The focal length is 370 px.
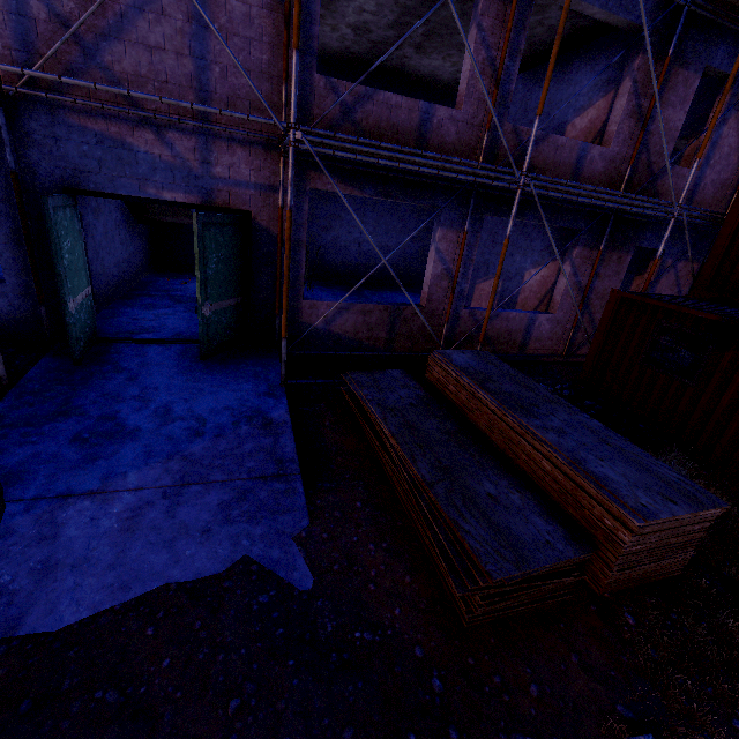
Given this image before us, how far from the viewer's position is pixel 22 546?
3521 mm

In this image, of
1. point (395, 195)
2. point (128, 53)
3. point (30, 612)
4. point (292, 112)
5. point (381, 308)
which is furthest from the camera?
point (381, 308)

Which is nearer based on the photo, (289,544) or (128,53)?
(289,544)

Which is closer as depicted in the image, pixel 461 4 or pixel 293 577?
pixel 293 577

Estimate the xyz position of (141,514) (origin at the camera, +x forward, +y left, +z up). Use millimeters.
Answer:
(4016, 2478, -1575)

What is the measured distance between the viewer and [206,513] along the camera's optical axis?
415 centimetres

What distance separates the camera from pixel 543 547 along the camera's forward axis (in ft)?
11.4

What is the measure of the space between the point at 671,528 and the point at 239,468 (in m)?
4.78

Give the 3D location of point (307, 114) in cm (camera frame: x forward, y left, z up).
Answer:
(666, 111, 459)

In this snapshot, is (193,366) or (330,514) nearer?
(330,514)

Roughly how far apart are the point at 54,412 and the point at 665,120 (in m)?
13.7

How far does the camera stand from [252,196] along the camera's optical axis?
6.92m

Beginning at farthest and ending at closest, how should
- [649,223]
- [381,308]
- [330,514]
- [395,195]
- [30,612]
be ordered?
[649,223] → [381,308] → [395,195] → [330,514] → [30,612]

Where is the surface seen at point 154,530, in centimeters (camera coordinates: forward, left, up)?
(387, 226, -169)

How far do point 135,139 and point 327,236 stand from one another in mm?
9548

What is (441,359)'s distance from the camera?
669 centimetres

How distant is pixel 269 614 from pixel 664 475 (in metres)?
4.30

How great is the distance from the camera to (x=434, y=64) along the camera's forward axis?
12188mm

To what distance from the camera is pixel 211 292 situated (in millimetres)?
6605

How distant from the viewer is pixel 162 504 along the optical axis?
164 inches

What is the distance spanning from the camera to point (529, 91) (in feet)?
38.2

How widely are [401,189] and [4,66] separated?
593 cm

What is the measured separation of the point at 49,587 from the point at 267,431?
2.83 m
